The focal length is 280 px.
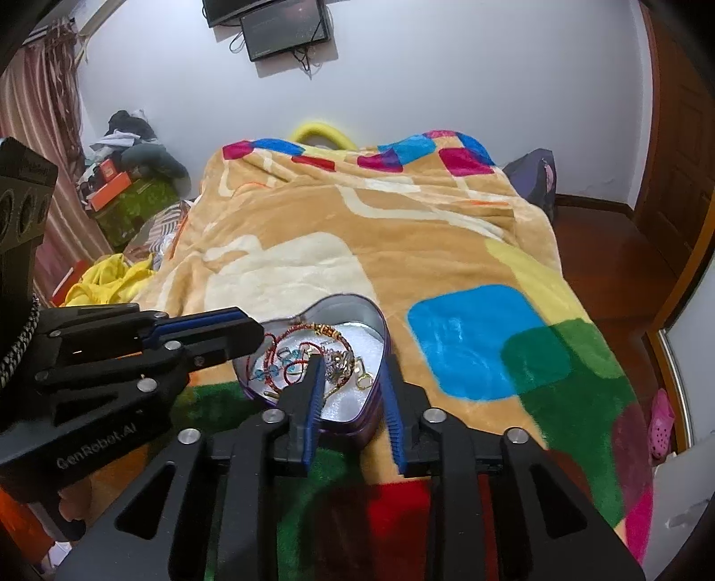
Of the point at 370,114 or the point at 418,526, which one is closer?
the point at 418,526

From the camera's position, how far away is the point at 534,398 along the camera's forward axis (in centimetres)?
13.4

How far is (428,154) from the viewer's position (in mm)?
577

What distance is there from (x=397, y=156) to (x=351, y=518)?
711 mm

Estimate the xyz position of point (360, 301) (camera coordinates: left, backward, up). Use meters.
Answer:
(-0.008, -0.188, -0.004)

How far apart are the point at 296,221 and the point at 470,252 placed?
0.199 metres

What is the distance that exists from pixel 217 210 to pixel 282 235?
0.328 m

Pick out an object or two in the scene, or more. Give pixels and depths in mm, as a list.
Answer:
- plush blanket (402, 250): 268 mm
- purple heart-shaped tin (357, 306): 187 mm

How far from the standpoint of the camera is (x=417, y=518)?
0.326 ft

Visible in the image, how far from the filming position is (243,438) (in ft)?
0.212

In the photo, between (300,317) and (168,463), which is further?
(300,317)

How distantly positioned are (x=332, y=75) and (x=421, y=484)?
145.2 centimetres

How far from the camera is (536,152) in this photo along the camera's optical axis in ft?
3.137

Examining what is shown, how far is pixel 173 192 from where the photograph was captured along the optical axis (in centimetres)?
149.2

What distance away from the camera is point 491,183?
19.17 inches

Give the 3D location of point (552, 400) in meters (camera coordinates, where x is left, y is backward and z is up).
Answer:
(-0.128, -0.130, -0.066)

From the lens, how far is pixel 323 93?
1078 millimetres
